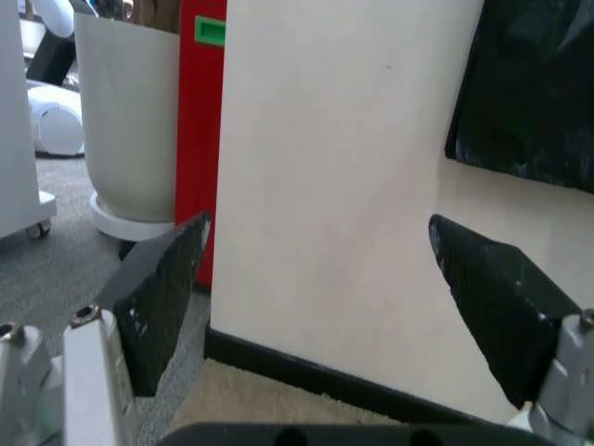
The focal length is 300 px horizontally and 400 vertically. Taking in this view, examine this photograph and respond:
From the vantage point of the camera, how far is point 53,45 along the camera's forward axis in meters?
1.520

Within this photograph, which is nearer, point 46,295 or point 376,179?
point 376,179

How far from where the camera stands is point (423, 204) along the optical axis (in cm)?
50.4

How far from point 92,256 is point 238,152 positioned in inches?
24.59

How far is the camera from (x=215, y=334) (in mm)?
645

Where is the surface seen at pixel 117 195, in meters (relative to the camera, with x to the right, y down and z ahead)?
(-0.503, -0.063, 0.848)

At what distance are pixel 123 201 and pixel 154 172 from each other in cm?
12.1

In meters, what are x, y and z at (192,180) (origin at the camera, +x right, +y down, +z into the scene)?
(-0.249, -0.081, 0.729)

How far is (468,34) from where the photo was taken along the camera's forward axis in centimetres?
43.8

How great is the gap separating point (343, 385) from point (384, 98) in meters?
0.415

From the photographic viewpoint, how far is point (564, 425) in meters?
0.070

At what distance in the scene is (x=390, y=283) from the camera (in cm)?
54.7

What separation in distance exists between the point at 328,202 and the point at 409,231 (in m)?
0.146

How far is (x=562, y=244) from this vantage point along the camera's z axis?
47.3 centimetres

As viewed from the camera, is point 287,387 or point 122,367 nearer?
point 122,367

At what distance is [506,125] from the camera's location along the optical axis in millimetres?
425

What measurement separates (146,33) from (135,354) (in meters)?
0.809

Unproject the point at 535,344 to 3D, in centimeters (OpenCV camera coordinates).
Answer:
(6.2, 2.3, 7.7)

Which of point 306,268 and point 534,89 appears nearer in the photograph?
point 534,89

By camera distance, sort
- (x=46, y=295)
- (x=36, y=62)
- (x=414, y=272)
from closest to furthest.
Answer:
(x=414, y=272), (x=46, y=295), (x=36, y=62)

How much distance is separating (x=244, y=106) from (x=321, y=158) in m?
0.152

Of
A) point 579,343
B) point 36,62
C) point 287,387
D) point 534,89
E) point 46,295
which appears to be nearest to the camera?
point 579,343

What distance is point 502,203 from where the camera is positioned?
1.571 ft
